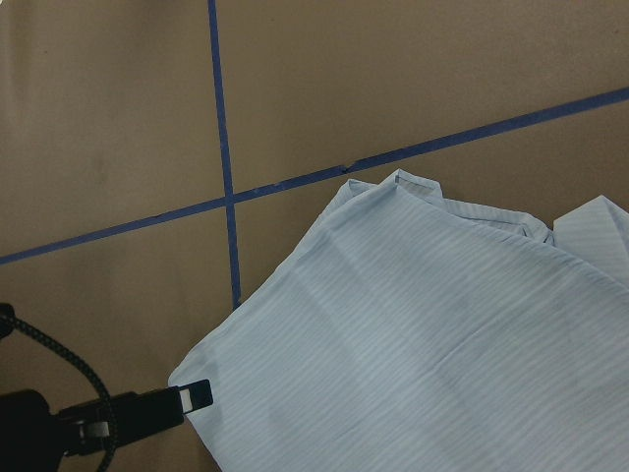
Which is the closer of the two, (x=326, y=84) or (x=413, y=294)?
(x=413, y=294)

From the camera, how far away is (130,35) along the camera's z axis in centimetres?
57.1

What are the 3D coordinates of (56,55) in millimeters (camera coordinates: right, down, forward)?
(-357, -246, 623)

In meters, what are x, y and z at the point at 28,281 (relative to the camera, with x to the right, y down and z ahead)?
(-0.353, 0.058, 0.559)

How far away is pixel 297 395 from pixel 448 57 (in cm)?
32.6

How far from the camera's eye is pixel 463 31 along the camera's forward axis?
40.0 cm

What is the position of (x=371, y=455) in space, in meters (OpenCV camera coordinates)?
(0.045, 0.177, 0.364)

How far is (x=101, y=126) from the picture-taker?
560 millimetres

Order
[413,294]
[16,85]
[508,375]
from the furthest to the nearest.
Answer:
[16,85] > [413,294] > [508,375]

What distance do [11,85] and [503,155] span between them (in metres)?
0.67

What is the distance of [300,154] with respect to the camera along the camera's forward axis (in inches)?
17.37

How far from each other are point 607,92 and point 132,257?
18.56 inches

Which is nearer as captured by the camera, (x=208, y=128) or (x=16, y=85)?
(x=208, y=128)

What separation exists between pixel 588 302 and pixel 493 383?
90 millimetres

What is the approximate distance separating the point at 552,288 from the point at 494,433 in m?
0.12

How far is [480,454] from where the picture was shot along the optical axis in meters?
0.34

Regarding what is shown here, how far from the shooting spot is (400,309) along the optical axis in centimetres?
37.7

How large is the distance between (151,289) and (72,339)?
121mm

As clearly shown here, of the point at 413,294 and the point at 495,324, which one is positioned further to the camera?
the point at 413,294

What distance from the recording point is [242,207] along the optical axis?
1.498ft

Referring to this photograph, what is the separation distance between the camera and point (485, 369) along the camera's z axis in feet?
1.13

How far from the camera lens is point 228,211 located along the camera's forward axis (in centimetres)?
46.2

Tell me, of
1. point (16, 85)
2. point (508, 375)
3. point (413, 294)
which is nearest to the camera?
point (508, 375)
